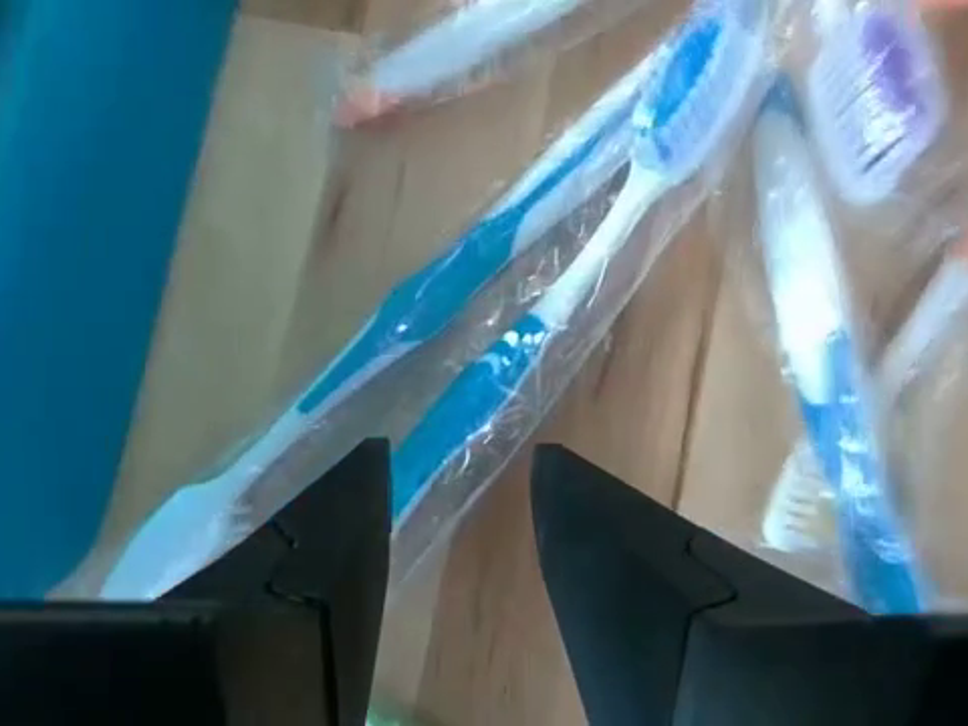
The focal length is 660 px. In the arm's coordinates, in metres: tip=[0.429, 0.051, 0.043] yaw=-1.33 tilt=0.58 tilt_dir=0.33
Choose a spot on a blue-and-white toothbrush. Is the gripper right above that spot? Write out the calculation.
Blue-and-white toothbrush: at (799, 253)
Going straight down, the gripper lands at: (460, 488)
Error right in the image ≈ 0.070 m
Error up in the image ≈ 0.048 m
Image right, in the arm's axes = (cos(yaw), sin(yaw)) = (cos(-1.33), sin(-1.33)) = (0.238, -0.971)
Image up, in the arm's axes = (-sin(yaw), cos(yaw)) = (0.971, 0.238)
Move = error right · image right + error up · image up = 0.070 · (0.238, -0.971) + 0.048 · (0.971, 0.238) = (0.063, -0.057) m
New position = tip + move = (0.429, 0.051) + (0.063, -0.057) = (0.492, -0.006) m
Distance to move = √(0.063² + (-0.057)²) = 0.085 m
Lined up (within 0.02 m)? 0.085 ≥ 0.02, so no
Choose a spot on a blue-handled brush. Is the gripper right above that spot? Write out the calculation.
Blue-handled brush: at (154, 555)
Going straight down, the gripper lands at: (460, 488)
Error right in the image ≈ -0.064 m
Error up in the image ≈ -0.013 m
Image right, in the arm's axes = (cos(yaw), sin(yaw)) = (cos(-1.33), sin(-1.33)) = (0.238, -0.971)
Image up, in the arm's axes = (-sin(yaw), cos(yaw)) = (0.971, 0.238)
Move = error right · image right + error up · image up = -0.064 · (0.238, -0.971) + (-0.013) · (0.971, 0.238) = (-0.028, 0.059) m
New position = tip + move = (0.429, 0.051) + (-0.028, 0.059) = (0.401, 0.110) m
Distance to move = √((-0.028)² + 0.059²) = 0.065 m
Lined up (within 0.02 m)? 0.065 ≥ 0.02, so no
